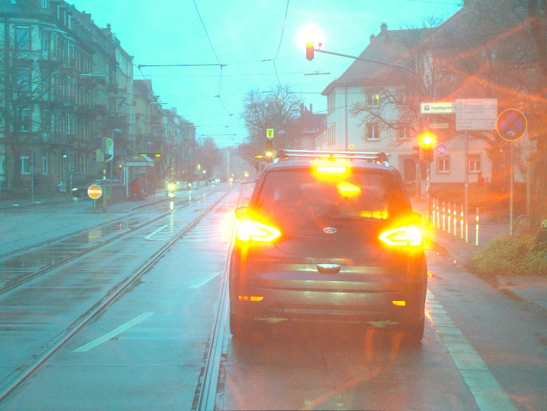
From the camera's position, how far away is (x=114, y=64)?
52.1m

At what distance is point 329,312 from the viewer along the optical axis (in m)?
10.3

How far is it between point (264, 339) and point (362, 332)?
88 centimetres

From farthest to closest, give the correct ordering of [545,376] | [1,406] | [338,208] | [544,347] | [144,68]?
[144,68]
[544,347]
[338,208]
[545,376]
[1,406]

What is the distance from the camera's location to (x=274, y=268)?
1033 cm

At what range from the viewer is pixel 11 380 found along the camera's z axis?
9.05 metres

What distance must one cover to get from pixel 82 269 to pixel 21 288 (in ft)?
9.07

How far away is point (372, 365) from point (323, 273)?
2.97ft

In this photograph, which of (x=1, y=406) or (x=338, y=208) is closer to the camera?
(x=1, y=406)

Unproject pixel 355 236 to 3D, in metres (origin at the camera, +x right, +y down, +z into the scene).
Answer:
(0.72, 0.27, 10.32)

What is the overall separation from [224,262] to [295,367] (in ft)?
3.63

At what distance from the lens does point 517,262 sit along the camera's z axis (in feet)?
63.7

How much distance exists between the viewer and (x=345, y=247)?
10.3m

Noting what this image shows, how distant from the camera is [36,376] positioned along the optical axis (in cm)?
931

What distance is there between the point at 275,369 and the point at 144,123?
43327mm

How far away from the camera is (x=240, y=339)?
34.0ft

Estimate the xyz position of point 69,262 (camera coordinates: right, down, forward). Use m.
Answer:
(-9.06, 2.54, 52.28)

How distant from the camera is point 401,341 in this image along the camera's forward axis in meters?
10.3

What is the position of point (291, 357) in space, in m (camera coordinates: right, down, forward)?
(0.16, 1.33, 10.34)

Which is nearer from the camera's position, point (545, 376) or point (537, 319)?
point (545, 376)

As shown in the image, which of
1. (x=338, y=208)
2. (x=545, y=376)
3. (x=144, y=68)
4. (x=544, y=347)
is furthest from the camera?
(x=144, y=68)

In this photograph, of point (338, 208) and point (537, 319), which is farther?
point (537, 319)

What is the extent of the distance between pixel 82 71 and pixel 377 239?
43.2 m
